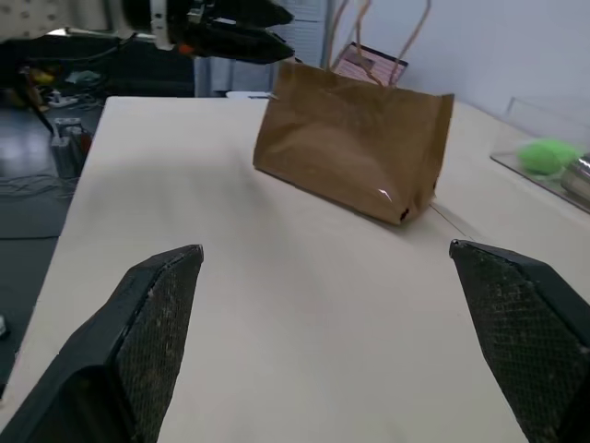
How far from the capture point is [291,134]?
40.7 centimetres

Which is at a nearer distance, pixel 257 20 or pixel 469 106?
pixel 257 20

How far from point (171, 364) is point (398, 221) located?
0.308m

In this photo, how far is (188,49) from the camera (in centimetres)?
29.7

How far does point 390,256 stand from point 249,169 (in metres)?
0.203

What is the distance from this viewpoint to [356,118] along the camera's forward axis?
0.365 m

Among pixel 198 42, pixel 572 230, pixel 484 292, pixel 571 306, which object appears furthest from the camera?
pixel 572 230

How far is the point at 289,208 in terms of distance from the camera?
37.8cm

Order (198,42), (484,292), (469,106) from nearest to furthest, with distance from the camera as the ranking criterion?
(484,292) → (198,42) → (469,106)

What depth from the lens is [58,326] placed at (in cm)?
22.8

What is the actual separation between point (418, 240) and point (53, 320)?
0.310 metres

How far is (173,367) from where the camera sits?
0.079m

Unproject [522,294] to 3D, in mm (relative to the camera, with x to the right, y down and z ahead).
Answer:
(46, 15, 72)

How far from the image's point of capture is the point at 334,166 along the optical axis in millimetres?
380

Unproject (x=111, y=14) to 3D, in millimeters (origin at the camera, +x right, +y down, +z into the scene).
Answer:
(-144, -166, 285)

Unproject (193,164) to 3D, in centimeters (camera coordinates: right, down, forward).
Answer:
(-11.8, -6.9, 43.4)

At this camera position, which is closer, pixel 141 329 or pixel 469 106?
pixel 141 329

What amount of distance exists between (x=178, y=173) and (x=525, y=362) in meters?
0.392

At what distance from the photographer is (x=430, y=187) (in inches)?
14.72

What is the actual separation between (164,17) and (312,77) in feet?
0.525

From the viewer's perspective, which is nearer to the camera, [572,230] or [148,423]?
[148,423]

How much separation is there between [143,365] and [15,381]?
193 millimetres

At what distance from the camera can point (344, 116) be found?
0.373 meters
